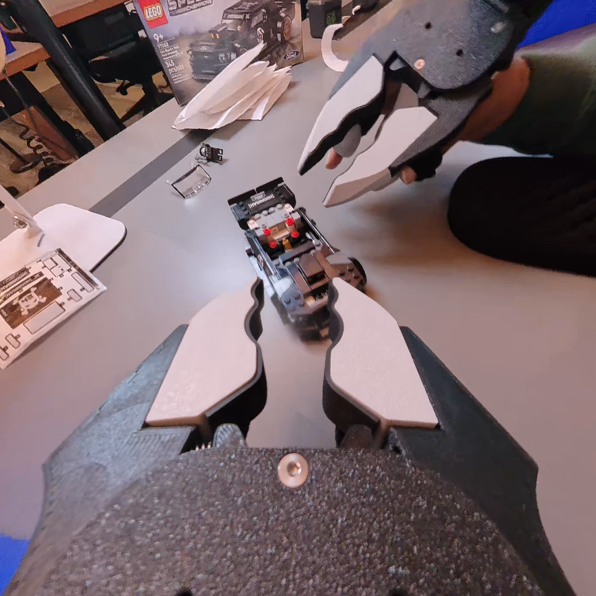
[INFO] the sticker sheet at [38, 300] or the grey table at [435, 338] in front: The grey table.
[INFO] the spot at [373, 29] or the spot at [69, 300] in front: The spot at [69, 300].
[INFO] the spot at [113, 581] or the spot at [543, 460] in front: The spot at [113, 581].
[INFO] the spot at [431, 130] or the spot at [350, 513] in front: The spot at [350, 513].
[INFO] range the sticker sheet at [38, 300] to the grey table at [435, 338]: 37 cm.
